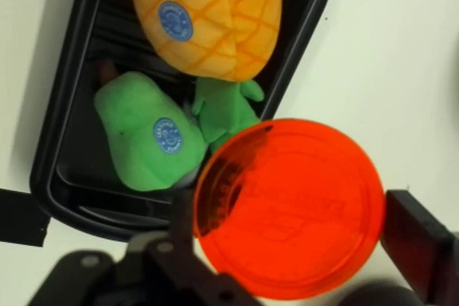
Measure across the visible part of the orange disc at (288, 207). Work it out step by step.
Real span ≈ 6.4 cm
Endpoints: (213, 155), (366, 261)
Span in the image = √((366 − 213)² + (261 − 155)²) = 186 px
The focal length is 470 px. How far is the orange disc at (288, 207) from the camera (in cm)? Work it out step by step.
Distance from the camera = focal length × real span / span in the image = 470 × 6.4 / 186 = 16.2 cm
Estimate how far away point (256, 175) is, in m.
0.162
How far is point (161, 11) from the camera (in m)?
0.248
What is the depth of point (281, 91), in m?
0.332
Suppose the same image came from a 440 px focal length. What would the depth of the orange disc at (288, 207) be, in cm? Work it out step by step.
Distance from the camera = focal length × real span / span in the image = 440 × 6.4 / 186 = 15.1 cm
